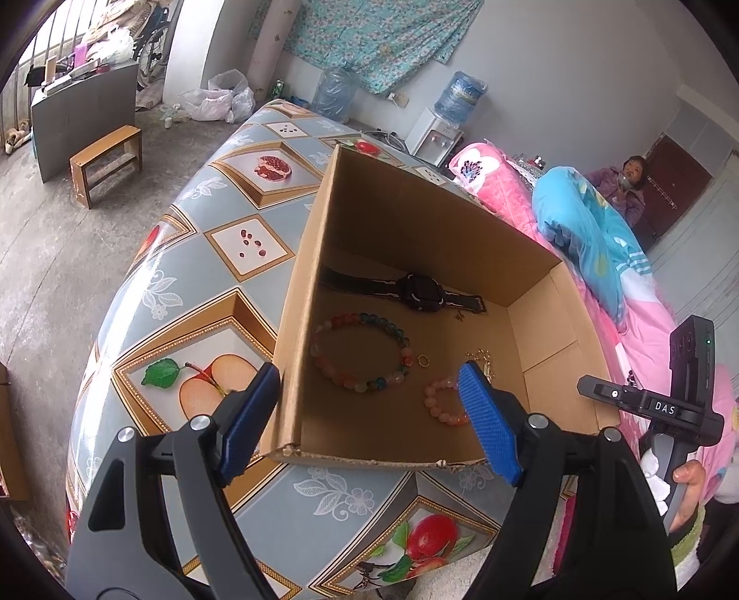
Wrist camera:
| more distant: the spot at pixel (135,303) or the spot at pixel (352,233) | the spot at pixel (352,233) |
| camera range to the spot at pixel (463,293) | 343 mm |
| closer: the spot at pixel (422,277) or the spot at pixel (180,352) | the spot at pixel (180,352) |
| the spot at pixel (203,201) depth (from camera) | 257 mm |
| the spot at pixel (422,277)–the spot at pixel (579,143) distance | 2558 mm |
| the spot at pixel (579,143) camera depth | 1689 mm |
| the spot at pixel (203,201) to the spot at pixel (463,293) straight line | 324 mm |
